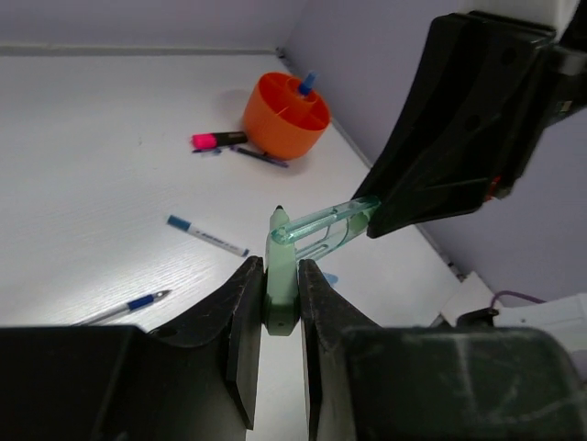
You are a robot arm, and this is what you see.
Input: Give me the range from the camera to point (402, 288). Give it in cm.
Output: 66.2
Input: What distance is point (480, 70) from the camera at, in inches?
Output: 7.0
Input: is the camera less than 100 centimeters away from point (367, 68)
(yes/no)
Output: Yes.
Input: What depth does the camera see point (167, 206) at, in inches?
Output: 20.1
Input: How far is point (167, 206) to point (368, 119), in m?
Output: 0.545
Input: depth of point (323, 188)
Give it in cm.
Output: 70.4
